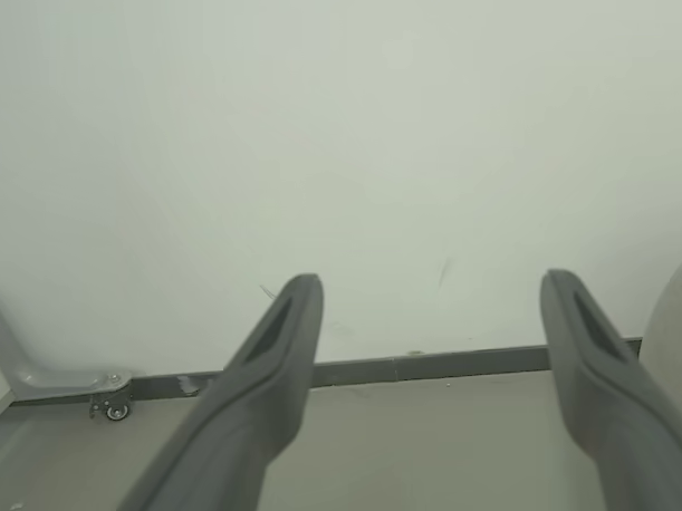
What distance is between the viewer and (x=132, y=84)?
0.782 m

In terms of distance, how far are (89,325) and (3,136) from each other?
0.318 metres

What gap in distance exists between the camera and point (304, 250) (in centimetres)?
82.9

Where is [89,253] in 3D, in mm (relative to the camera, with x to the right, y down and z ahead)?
(-388, -1, 923)

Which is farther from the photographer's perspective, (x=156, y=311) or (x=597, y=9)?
(x=156, y=311)

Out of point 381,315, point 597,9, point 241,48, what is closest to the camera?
point 597,9

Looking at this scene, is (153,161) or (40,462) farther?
(40,462)

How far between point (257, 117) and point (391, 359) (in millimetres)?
412

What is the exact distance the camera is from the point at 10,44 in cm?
80.4

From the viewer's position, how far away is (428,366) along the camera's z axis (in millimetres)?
874

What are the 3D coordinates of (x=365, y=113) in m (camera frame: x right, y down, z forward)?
(0.035, -0.178, 0.720)

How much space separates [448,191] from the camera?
73.7 centimetres

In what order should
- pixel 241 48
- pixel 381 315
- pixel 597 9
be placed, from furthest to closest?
pixel 381 315
pixel 241 48
pixel 597 9

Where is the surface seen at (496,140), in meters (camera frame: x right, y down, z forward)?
(0.196, -0.145, 0.694)

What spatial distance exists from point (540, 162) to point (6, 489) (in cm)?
95.4

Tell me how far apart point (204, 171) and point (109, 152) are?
5.45 inches

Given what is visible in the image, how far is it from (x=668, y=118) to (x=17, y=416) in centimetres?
114.6

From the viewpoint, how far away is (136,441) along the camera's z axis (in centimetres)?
93.3

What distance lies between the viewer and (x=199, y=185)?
824mm

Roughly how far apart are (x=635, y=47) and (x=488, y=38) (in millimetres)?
164

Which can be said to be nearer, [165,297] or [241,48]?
[241,48]

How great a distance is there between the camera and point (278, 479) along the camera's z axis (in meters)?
0.779

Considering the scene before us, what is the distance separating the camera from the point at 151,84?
30.52 inches
